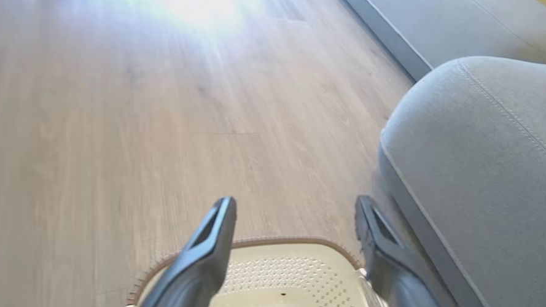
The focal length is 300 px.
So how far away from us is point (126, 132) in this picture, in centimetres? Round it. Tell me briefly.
In this image, the depth of point (126, 132) is roughly 67 centimeters.
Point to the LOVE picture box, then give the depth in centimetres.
I can't see the LOVE picture box here.
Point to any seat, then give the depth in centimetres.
(497, 170), 42 centimeters
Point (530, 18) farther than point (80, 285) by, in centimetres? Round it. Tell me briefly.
Point (530, 18) is more remote from the camera than point (80, 285) by 34 centimeters.
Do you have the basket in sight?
yes
